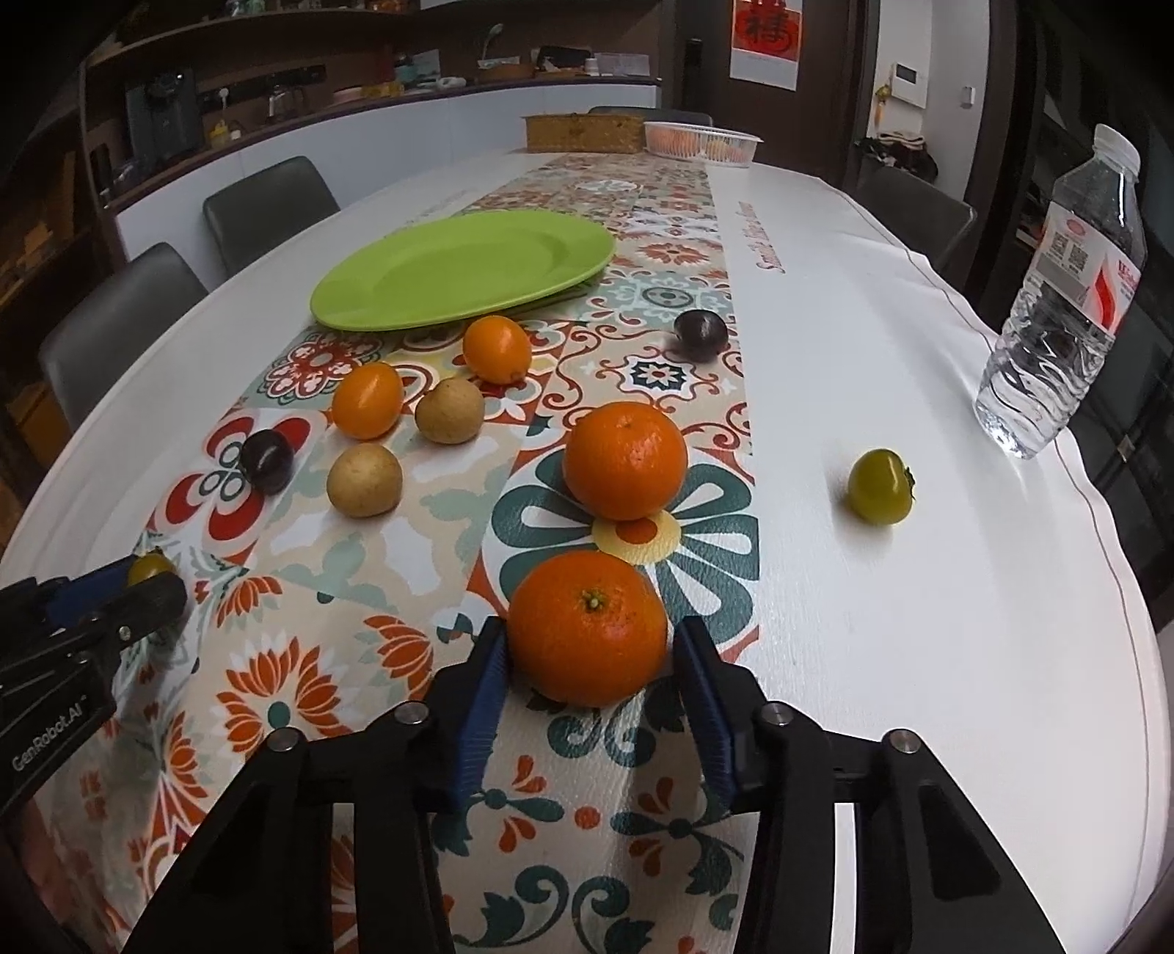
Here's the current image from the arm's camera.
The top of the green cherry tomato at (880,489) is 2.5 centimeters above the tabletop.
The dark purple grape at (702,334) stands 2.2 centimeters high.
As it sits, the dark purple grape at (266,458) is 2.2 centimeters tall.
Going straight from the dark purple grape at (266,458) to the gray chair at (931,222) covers 77.7 centimeters.
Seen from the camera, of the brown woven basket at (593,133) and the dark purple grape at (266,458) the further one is the brown woven basket.
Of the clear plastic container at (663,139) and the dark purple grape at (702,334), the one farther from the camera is the clear plastic container.
